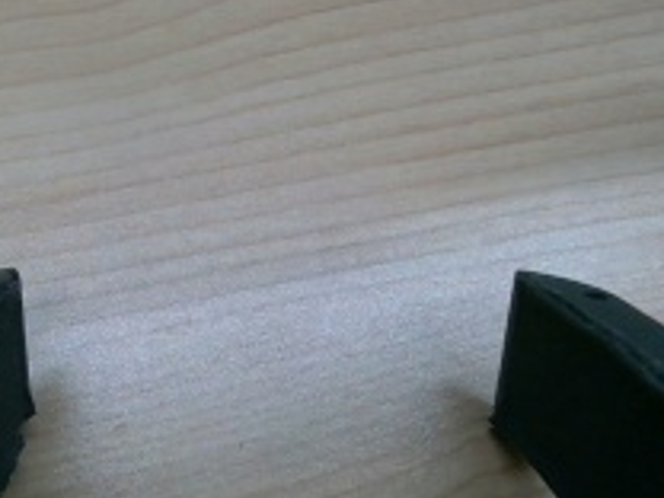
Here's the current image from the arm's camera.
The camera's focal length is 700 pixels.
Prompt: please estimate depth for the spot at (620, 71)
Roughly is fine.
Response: 155mm

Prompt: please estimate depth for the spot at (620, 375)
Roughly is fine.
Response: 78mm

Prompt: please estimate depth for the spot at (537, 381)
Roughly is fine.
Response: 90mm

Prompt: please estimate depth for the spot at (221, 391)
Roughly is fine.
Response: 105mm

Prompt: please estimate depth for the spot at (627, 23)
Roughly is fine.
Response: 164mm

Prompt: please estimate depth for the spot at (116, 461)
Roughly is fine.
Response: 96mm

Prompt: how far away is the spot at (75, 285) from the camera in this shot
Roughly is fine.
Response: 110mm

